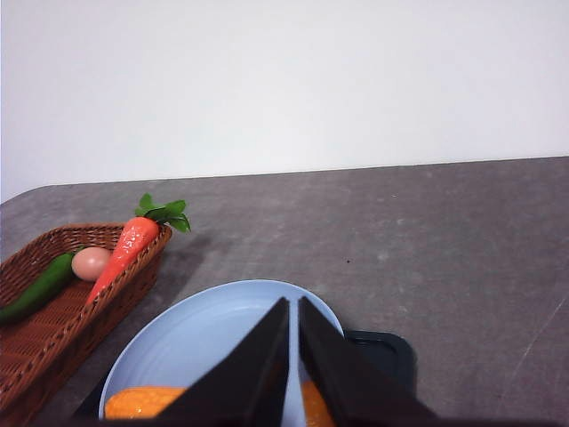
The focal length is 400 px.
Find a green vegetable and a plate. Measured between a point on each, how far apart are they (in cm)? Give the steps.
Green vegetable: pixel (36, 287), depth ≈ 47.0 cm
Plate: pixel (204, 329), depth ≈ 39.7 cm
Offset across the image ≈ 21.4 cm
Depth offset = 47.0 − 39.7 = 7.3 cm
Distance = √(offset across the image² + depth offset²) = √(21.4² + 7.3²) = 22.6 cm
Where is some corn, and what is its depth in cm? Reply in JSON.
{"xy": [133, 404], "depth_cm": 29.0}
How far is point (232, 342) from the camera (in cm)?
38.3
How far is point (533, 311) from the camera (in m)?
0.356
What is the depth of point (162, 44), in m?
0.716
